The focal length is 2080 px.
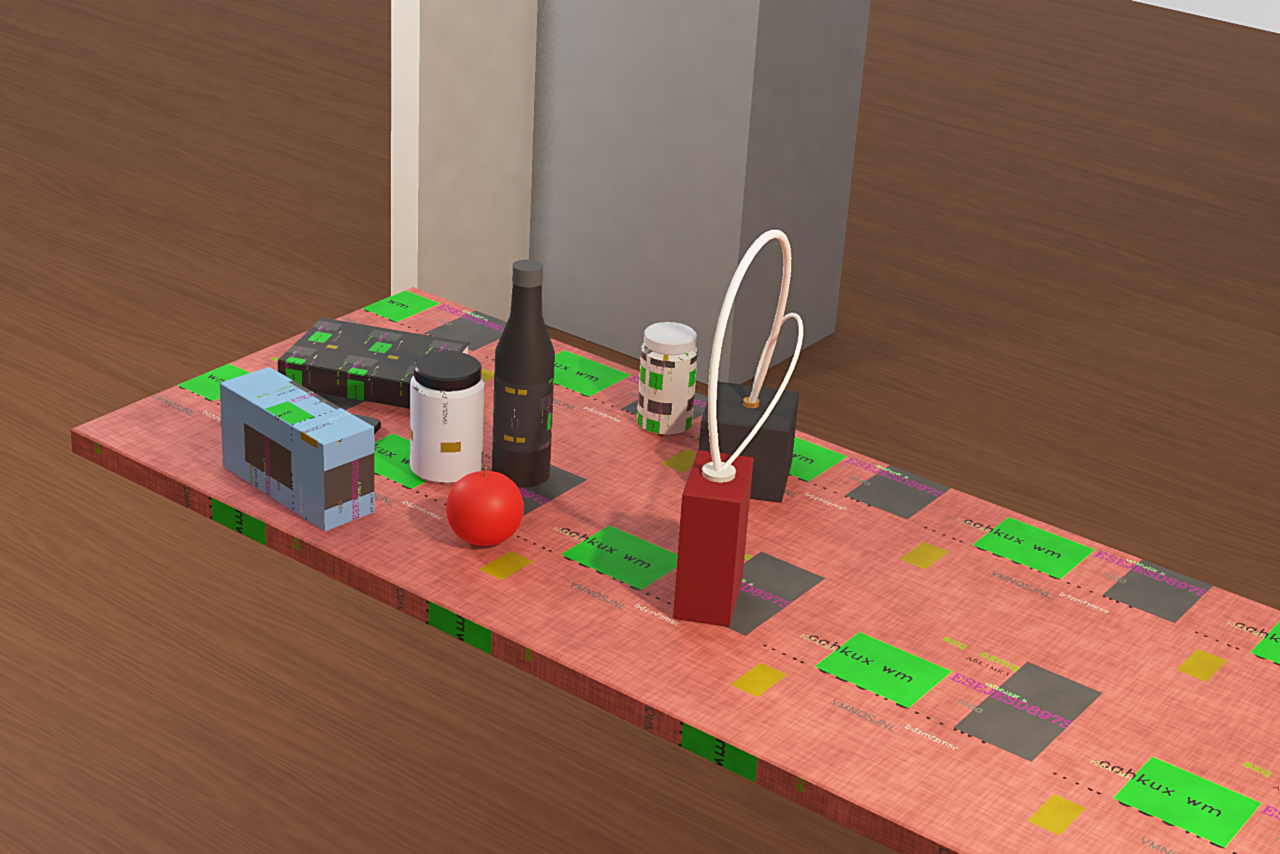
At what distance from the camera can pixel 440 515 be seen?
6.710 feet

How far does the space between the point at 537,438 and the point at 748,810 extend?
0.79 metres

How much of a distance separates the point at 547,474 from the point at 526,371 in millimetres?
127

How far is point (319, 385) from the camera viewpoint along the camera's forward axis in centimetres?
226.7

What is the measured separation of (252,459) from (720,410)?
0.47 m

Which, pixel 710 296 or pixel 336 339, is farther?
pixel 710 296

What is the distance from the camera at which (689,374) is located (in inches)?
86.40

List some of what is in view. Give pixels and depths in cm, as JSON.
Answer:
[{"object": "bottle", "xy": [524, 384], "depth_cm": 205.3}, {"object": "book", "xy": [360, 360], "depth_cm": 227.8}]

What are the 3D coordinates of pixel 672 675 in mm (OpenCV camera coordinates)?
(28, 217, 1816)

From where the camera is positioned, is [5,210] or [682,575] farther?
[5,210]

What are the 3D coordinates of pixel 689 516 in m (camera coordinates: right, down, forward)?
(0.044, 0.080, 1.847)

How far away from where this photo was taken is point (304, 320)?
12.892 feet

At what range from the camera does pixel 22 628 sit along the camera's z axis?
294.0 cm

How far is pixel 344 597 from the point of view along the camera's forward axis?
10.043 ft

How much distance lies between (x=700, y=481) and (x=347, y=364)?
566 mm

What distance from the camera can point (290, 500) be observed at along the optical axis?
2033 mm

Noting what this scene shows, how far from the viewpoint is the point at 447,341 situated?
2.33m

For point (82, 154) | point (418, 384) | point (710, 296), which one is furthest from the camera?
point (82, 154)
